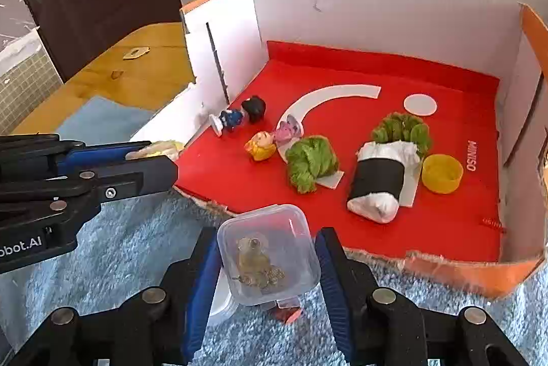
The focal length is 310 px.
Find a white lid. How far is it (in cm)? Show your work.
Position in the image: (267, 245)
Endpoints: (255, 210), (280, 300)
Size in pixels = √((280 − 255)² + (300 − 210)²) = 93 px
Physical size ≈ 3.4 cm
Depth = focal length × physical size / size in pixels = 310 × 3.4 / 93 = 11.3 cm
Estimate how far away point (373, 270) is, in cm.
17.2
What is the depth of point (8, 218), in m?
0.08
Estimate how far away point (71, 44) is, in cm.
106.9
